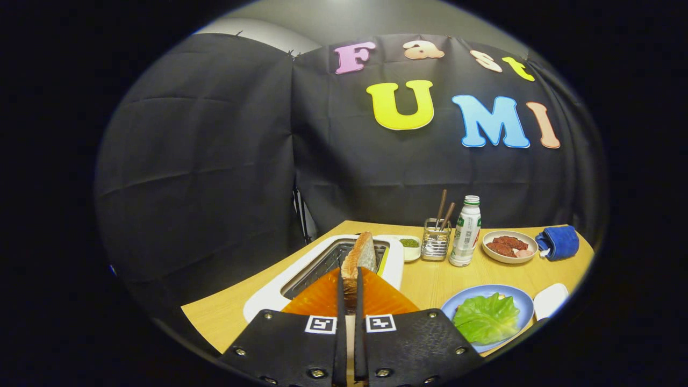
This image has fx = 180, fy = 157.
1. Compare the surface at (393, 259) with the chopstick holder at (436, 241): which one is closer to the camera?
the surface at (393, 259)
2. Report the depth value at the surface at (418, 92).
64 cm
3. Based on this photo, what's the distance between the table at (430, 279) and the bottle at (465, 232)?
15 cm
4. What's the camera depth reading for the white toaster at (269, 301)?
12 cm
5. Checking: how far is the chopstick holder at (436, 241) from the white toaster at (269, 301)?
43 cm
